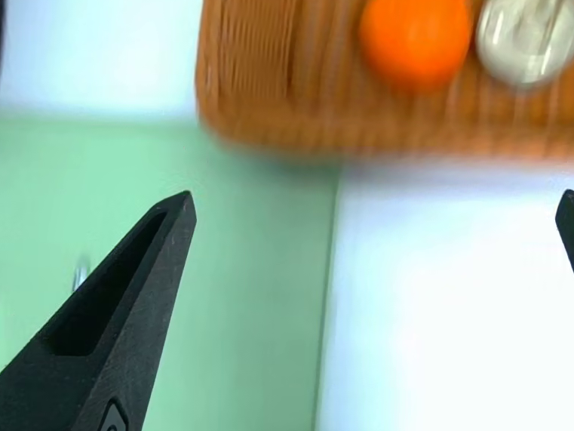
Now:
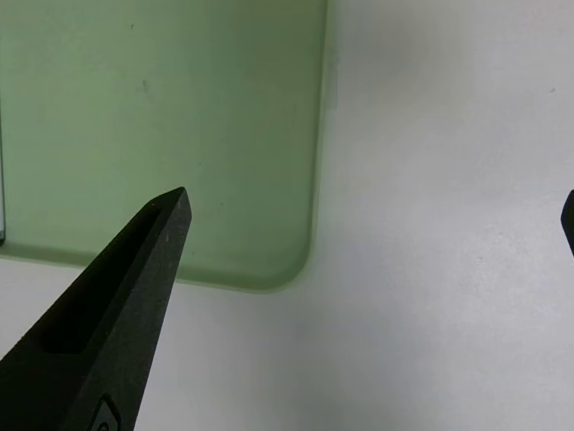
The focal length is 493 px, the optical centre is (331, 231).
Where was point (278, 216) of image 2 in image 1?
[283, 422]
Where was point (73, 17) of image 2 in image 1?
hidden
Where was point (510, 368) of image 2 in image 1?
out of view
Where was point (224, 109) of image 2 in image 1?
[245, 336]
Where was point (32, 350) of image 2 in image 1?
on the gripper
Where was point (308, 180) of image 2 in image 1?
[308, 394]
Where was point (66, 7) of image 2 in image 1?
hidden
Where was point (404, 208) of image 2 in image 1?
[383, 418]
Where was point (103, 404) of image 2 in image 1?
on the gripper
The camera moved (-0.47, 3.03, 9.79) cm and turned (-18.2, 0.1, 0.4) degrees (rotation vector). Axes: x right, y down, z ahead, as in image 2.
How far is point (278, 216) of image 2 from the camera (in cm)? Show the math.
Same point in image 1: (283, 422)
Lens distortion: small
With the camera's turn undone = (283, 422) rotated by (18.2, -0.1, -0.4) degrees = (286, 257)
Parallax in y = 257 - 216 = 41 px
Pixels from centre = 257 - 231 = 26 px
Depth = (focal length * move down - pixels from centre * move ahead) / parallax = (493 * 3.03 - 26 * 9.79) / 41 = (1493.79 - 254.54) / 41 = 1239.25 / 41 = 30.2 cm
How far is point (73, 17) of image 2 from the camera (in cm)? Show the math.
Same point in image 1: hidden, so can't triangulate
Depth ~ 28.6 cm
